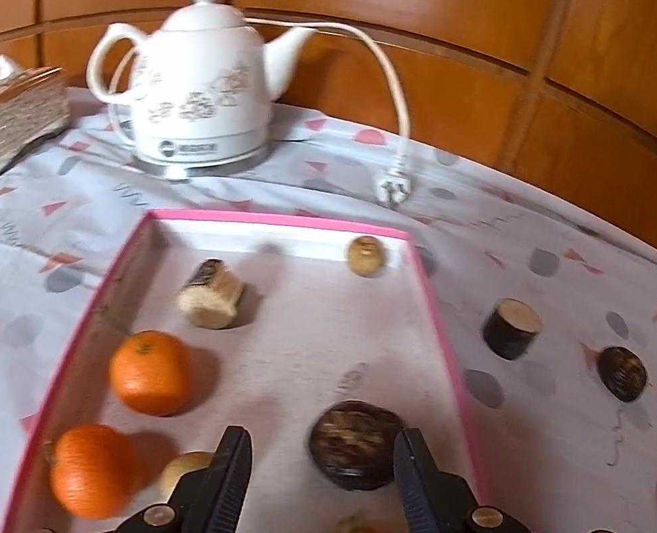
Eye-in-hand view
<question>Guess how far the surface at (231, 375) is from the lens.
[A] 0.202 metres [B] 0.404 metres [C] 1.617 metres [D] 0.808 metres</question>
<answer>[A] 0.202 metres</answer>
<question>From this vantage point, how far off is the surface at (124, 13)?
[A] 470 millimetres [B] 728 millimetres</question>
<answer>[A] 470 millimetres</answer>
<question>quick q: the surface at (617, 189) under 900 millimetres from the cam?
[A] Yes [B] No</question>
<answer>[A] Yes</answer>
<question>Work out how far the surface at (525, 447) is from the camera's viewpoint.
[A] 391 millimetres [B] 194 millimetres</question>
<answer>[B] 194 millimetres</answer>
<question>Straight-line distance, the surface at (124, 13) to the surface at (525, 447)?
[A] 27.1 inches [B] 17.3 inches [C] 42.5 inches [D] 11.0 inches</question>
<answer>[A] 27.1 inches</answer>
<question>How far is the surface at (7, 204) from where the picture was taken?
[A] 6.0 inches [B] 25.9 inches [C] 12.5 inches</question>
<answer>[C] 12.5 inches</answer>
